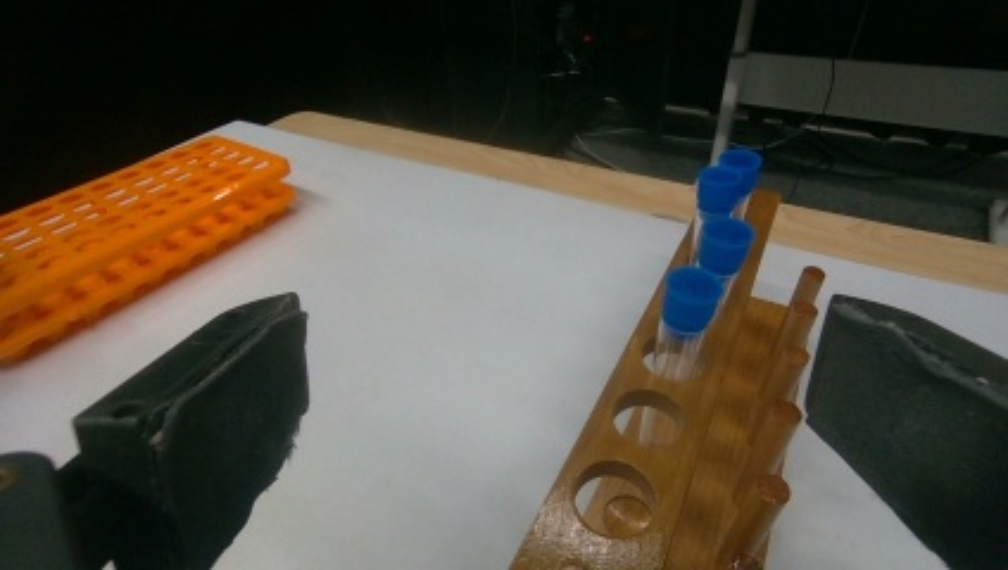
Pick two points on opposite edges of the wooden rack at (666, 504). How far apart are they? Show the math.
Real size ≈ 6.9 cm
Edges: (615, 366), (784, 454)
Size in pixels = √((784 - 615)² + (454 - 366)²) = 191 px
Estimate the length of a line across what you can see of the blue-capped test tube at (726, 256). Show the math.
Real size ≈ 1.5 cm
Edges: (700, 244), (741, 263)
Size in pixels = √((741 - 700)² + (263 - 244)²) = 45 px
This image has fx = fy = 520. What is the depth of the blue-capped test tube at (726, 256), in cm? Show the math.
Depth = focal length · real size / size in pixels = 520 · 1.5 / 45 = 17.3 cm
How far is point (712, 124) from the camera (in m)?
2.022
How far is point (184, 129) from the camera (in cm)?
107.5
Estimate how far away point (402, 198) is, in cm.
46.5
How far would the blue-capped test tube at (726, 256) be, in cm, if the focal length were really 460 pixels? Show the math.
Depth = focal length · real size / size in pixels = 460 · 1.5 / 45 = 15.3 cm
